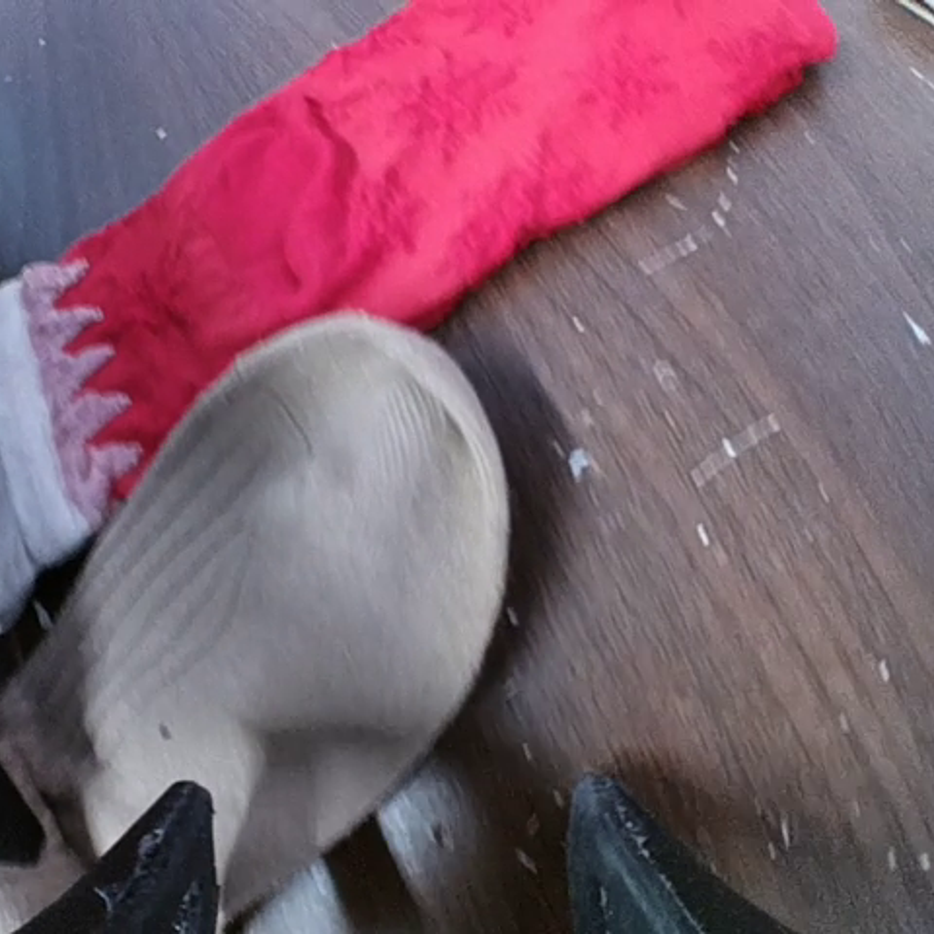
To approach the light tan-brown ribbed fabric sock at <271, 633> from the side away from the red sock at <479, 125>, do I come in from the right or left, in the camera view?
Left
Measuring distance in pixels from the image's bottom edge, which of the red sock at <479, 125> or the light tan-brown ribbed fabric sock at <271, 633> is farther?
The red sock
Which side edge of the image, right or left, would the light tan-brown ribbed fabric sock at <271, 633> reach first if pushed sideways along the shortest route out?
Left
Which side of the photo, top or bottom, should a crop start from so that the red sock at <479, 125> disappears before the light tan-brown ribbed fabric sock at <271, 633>?
Top
